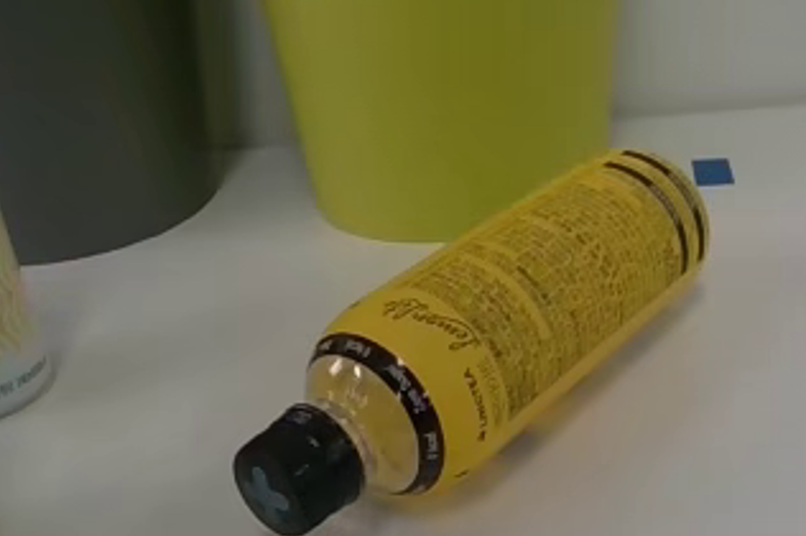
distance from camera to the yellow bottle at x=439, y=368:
28.2 centimetres
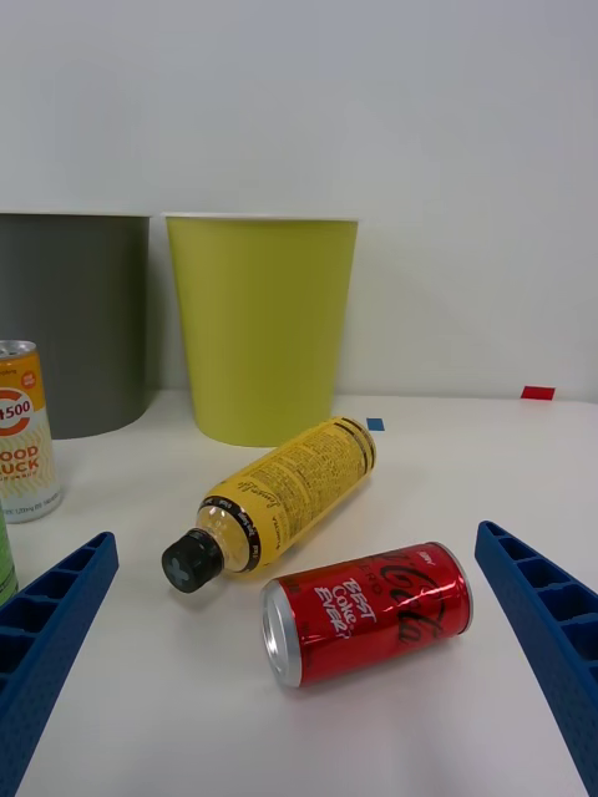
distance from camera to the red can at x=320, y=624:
23.2 centimetres
